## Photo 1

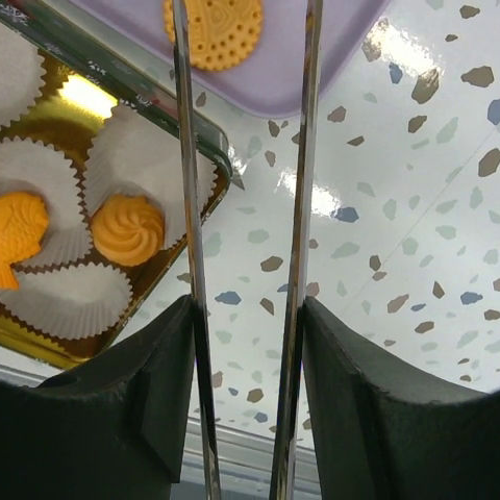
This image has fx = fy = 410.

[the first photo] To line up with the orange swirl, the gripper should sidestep left.
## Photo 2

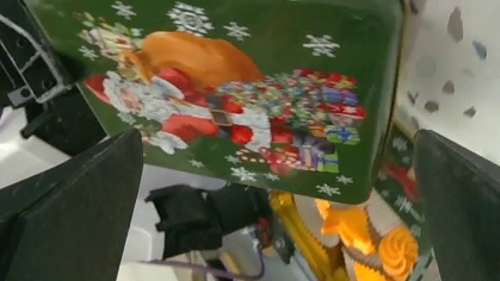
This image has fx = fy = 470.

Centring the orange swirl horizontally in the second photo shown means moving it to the left.
